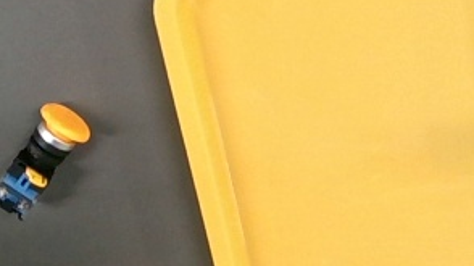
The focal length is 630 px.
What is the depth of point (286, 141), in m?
0.456
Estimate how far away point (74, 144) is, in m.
0.460
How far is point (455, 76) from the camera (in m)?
0.446
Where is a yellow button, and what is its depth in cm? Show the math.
Pixel: (65, 124)
Edges: (46, 105), (84, 143)
Size in pixels = sqrt((84 - 46)**2 + (143 - 105)**2) = 54 px
Actual size ~ 3.7 cm
Distance from the camera = focal length * actual size / size in pixels = 630 * 3.7 / 54 = 43.2 cm
